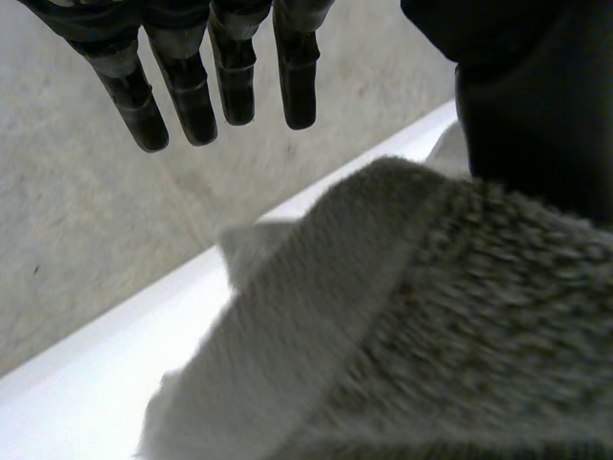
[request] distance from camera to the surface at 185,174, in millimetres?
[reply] 588
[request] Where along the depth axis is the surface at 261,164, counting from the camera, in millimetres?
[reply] 647
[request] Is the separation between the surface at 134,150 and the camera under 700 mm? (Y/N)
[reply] Y.
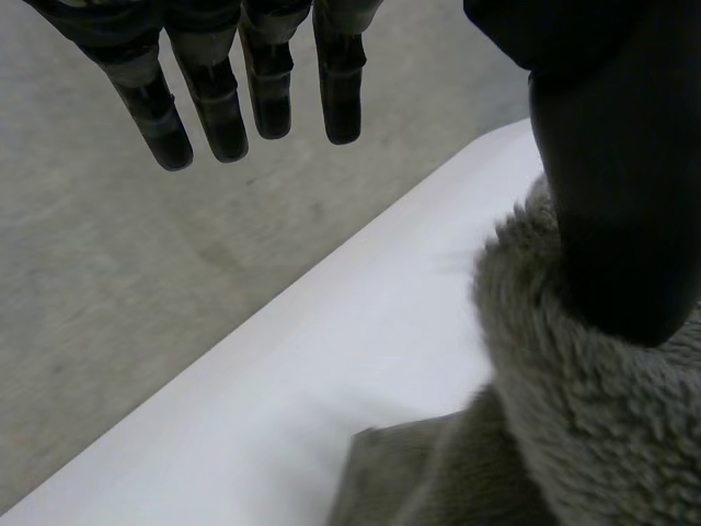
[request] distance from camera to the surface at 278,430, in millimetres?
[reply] 383
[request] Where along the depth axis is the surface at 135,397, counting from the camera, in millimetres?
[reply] 562
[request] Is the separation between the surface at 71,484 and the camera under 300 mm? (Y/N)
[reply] N.
